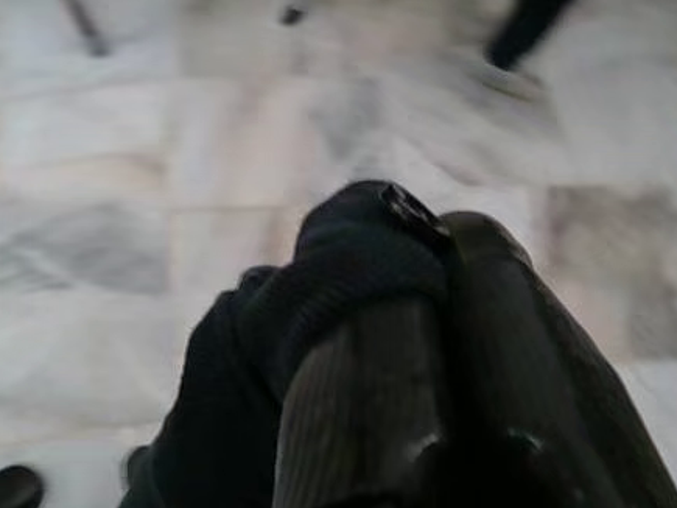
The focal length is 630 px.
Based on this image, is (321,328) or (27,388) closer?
(321,328)

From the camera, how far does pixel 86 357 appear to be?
0.816m

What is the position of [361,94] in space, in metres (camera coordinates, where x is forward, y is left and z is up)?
(1.073, -0.040, 0.265)

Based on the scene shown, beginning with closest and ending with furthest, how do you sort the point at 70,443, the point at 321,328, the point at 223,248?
the point at 321,328, the point at 70,443, the point at 223,248

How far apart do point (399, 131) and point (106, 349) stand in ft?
1.819

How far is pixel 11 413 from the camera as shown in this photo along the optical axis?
0.772 meters

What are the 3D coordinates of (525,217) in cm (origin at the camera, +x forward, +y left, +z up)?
(96.9, -28.8, 5.5)

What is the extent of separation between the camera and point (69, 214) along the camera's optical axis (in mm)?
916

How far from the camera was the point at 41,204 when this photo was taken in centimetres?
92.0

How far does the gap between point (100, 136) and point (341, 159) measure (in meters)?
0.369

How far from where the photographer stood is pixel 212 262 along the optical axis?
2.924 ft

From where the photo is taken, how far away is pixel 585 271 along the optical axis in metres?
0.928

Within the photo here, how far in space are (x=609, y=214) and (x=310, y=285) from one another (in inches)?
40.05

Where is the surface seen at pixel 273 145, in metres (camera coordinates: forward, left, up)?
(1.001, 0.101, 0.167)

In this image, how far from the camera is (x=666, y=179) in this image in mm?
1034

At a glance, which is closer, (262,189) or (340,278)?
(340,278)

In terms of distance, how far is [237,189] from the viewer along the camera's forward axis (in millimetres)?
954

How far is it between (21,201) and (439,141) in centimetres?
63.7

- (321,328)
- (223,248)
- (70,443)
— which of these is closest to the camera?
(321,328)

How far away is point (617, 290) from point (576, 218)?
0.130m

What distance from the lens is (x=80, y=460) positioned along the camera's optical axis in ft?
2.446

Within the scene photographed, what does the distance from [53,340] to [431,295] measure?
85.3cm

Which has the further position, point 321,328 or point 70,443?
point 70,443
